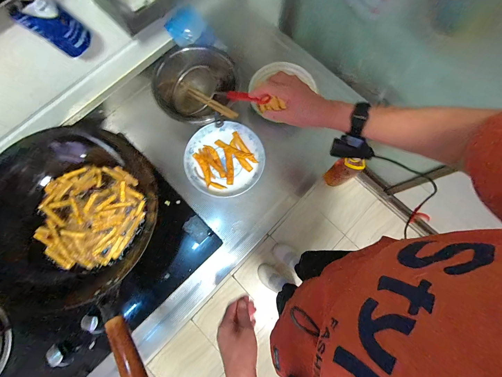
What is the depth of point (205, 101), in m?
0.593
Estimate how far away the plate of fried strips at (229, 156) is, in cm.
61.2
